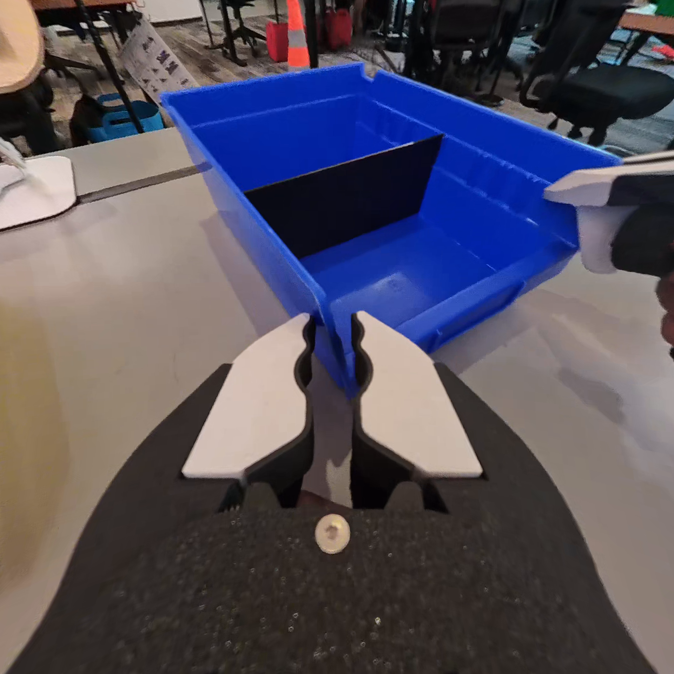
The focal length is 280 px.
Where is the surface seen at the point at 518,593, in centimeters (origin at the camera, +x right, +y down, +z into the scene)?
(2.7, 3.8, 4.2)

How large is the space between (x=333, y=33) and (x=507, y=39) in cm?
229.7

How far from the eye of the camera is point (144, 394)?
0.193 metres

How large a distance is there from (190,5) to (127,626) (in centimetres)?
734.5

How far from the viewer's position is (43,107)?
1.170m

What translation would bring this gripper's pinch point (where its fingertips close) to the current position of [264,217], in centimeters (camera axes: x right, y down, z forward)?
(-5.3, -8.1, 7.1)

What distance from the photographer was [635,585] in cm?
13.5

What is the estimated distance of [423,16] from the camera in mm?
2223

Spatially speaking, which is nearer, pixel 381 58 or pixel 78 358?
pixel 78 358

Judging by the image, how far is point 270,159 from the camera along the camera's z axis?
31.3 cm

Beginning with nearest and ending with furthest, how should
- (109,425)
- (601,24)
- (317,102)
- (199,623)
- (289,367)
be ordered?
(199,623), (289,367), (109,425), (317,102), (601,24)

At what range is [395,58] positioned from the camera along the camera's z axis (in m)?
3.338

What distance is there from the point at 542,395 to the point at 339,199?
8.45 inches

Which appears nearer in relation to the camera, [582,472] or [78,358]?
[582,472]

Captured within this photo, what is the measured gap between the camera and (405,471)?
0.064m

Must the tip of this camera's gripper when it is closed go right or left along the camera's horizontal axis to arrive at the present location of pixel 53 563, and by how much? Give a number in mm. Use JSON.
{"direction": "left", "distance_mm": 139}

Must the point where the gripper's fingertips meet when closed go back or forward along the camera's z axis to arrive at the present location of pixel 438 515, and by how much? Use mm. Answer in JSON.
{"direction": "back", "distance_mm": 92}

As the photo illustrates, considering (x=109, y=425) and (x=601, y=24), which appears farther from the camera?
(x=601, y=24)

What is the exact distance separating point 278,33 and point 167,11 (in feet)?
9.638

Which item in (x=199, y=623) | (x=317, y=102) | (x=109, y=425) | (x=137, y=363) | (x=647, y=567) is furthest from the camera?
(x=317, y=102)

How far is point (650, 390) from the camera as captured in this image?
194 millimetres

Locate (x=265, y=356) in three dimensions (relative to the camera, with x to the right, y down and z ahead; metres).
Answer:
(-0.025, 0.007, 0.097)

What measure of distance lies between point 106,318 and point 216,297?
88 millimetres

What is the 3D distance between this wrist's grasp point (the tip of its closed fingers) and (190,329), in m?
0.142

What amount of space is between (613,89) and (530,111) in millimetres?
1518

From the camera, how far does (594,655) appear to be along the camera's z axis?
3.7cm

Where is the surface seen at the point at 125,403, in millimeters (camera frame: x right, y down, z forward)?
(-141, 44, 189)
